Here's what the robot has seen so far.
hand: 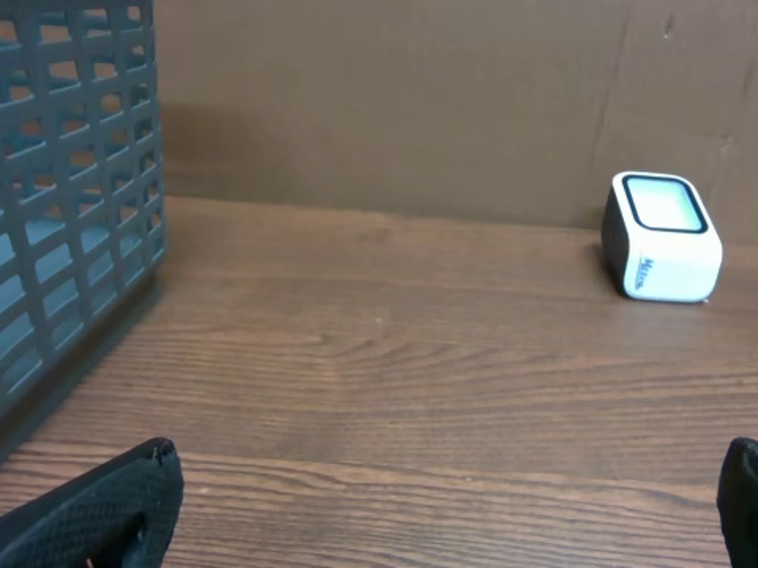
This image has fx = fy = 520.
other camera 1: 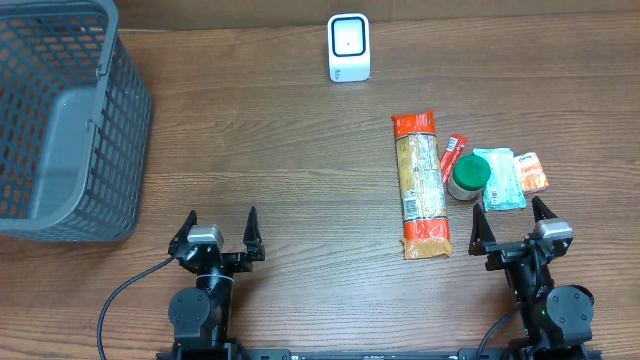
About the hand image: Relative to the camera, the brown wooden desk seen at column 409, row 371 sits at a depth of 37.0cm.
